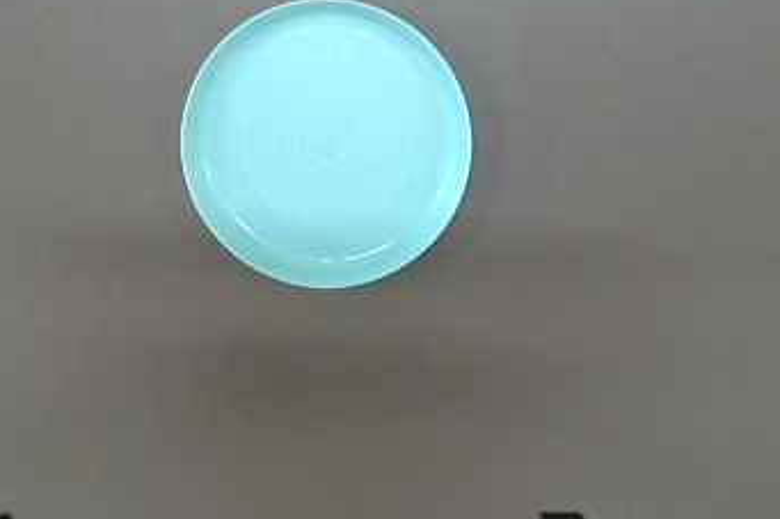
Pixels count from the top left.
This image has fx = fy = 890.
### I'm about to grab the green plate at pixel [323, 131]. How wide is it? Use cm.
18.3cm.

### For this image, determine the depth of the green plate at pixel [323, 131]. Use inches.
22.4in.

